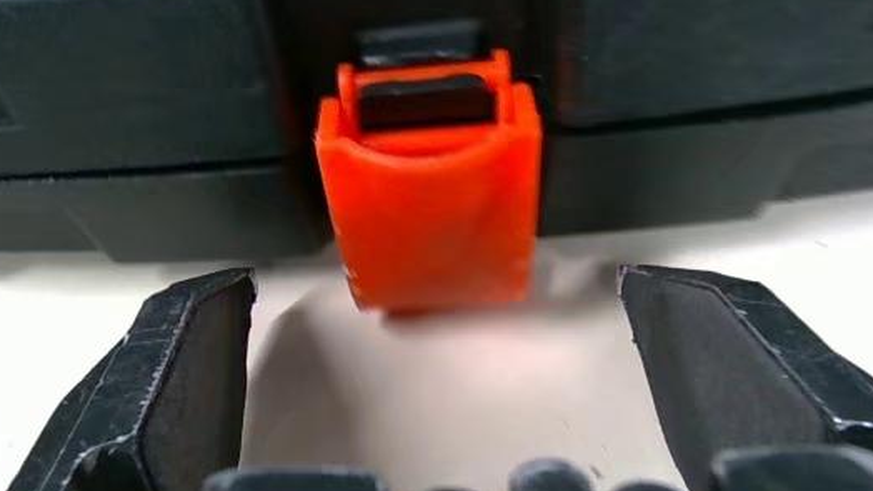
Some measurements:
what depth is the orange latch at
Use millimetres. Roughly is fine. about 85mm
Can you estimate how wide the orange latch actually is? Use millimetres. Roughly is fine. about 29mm
